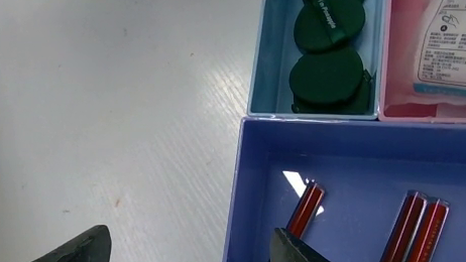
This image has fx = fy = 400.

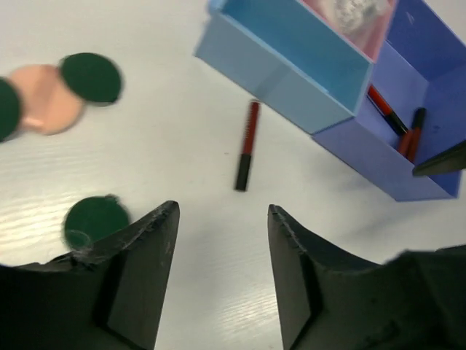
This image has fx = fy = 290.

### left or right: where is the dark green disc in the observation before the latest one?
right

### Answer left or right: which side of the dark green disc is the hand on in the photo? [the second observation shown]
right

